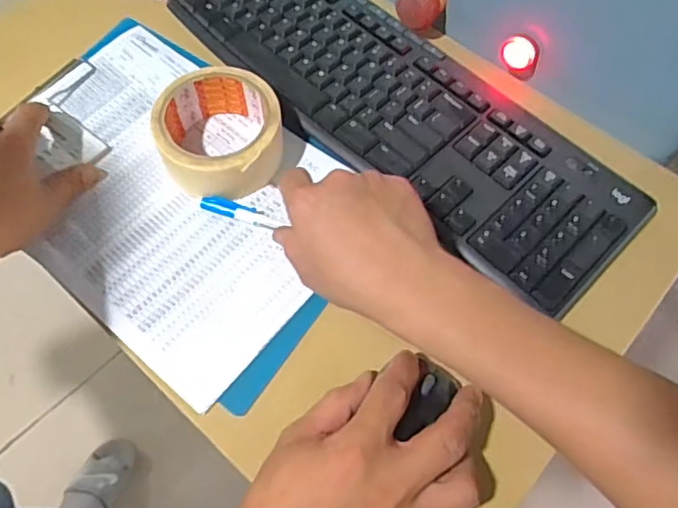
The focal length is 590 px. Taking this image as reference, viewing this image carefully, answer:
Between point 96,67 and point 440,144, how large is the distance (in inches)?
12.25

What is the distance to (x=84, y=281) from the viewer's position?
1.429 feet

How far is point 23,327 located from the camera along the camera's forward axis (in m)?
1.449

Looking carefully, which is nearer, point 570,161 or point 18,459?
point 570,161

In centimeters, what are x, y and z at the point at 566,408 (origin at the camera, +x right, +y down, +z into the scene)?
(11.3, 7.6, 30.1)

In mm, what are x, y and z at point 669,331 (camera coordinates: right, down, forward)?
(896, 207, 1646)

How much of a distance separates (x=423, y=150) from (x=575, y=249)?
0.136 metres

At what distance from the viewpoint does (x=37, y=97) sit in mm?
496

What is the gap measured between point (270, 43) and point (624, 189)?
31.6 cm

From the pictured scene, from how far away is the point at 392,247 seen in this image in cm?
34.8

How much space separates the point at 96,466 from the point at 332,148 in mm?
1189

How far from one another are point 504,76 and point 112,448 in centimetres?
126.4

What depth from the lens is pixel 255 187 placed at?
18.53 inches

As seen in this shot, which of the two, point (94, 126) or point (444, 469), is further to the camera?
point (94, 126)

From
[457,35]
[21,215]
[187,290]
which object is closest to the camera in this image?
[21,215]

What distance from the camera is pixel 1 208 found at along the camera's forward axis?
1.193 ft

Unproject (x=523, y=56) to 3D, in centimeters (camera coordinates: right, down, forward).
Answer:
(15.5, -16.7, 49.4)

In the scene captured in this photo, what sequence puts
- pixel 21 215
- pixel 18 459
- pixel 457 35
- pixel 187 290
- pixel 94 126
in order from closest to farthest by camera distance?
1. pixel 21 215
2. pixel 187 290
3. pixel 94 126
4. pixel 457 35
5. pixel 18 459

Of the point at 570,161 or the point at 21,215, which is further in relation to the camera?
the point at 570,161

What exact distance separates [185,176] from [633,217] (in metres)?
0.345

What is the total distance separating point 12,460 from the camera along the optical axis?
1.375m

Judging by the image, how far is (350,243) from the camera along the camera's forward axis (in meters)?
0.354

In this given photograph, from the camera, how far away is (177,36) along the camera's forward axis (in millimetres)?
525
